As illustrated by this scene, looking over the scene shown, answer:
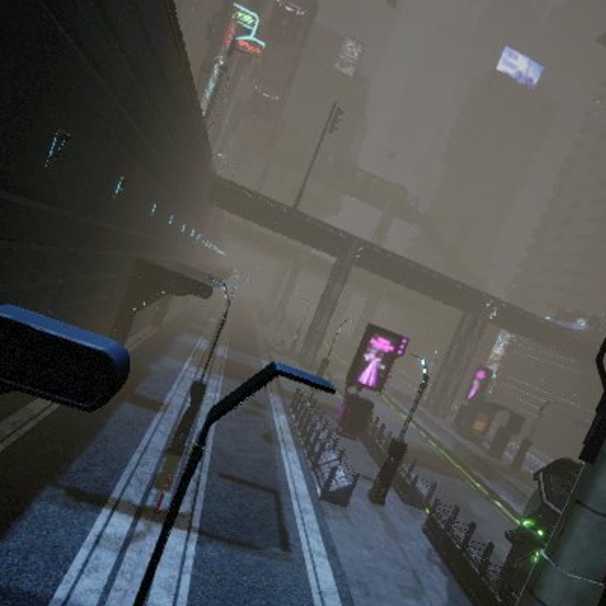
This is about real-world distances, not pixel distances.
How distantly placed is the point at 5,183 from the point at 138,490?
7.67 meters

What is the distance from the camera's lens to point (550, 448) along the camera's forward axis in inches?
1839

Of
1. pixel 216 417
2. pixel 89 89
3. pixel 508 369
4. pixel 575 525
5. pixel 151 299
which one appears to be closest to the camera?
pixel 216 417

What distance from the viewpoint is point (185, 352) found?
30.3 metres

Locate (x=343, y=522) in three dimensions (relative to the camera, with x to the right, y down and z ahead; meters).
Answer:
(1.29, 7.00, 14.77)

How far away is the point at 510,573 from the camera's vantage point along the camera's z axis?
12872mm

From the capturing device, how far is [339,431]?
973 inches

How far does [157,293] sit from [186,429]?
9.54m

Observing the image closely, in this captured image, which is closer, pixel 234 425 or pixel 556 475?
pixel 556 475

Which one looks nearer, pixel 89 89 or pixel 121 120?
pixel 89 89

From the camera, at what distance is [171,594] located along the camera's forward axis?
8.92 m

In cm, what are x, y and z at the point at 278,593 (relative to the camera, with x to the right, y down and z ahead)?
(-53, 637, 1010)

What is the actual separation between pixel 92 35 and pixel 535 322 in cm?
4262

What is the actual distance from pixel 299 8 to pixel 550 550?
220 ft

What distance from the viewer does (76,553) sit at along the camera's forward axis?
913 cm

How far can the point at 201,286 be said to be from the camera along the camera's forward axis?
22937 millimetres

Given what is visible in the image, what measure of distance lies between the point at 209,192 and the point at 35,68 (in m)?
30.7

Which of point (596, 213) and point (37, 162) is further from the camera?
point (596, 213)

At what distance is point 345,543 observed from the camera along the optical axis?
44.0 ft

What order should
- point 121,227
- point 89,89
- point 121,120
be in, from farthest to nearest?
point 121,227 → point 121,120 → point 89,89

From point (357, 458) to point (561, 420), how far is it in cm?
3426

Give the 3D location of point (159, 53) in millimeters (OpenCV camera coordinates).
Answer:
(-4256, -7347, 15354)

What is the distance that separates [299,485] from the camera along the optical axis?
16339mm
